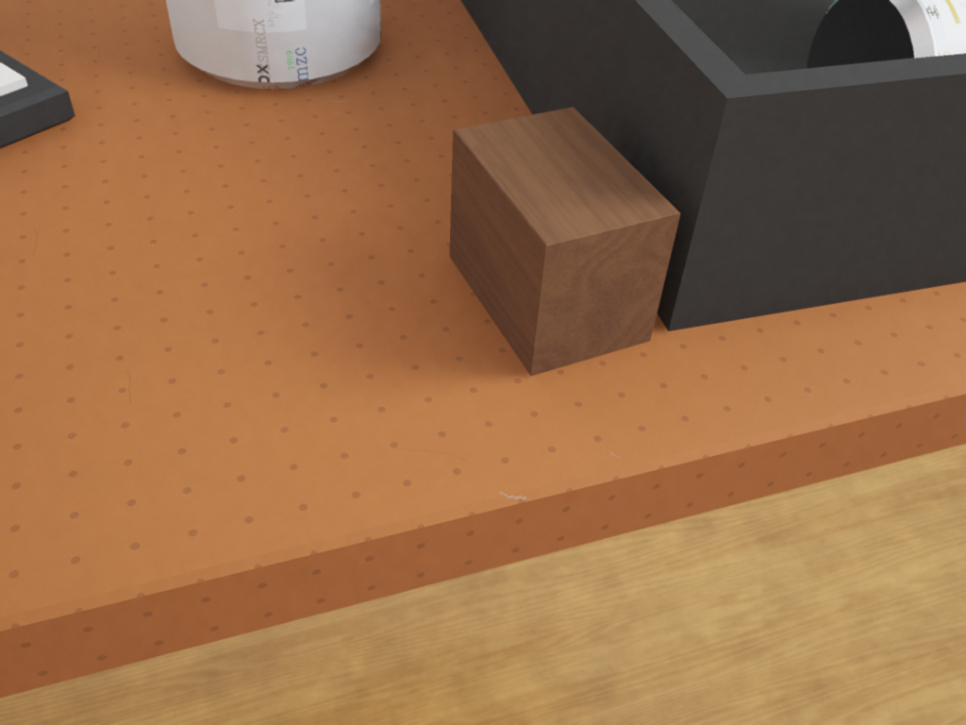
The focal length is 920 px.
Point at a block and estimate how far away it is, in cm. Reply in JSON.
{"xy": [557, 237], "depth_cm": 22.6}
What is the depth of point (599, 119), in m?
0.296
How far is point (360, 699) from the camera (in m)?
1.153
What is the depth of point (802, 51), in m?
0.403
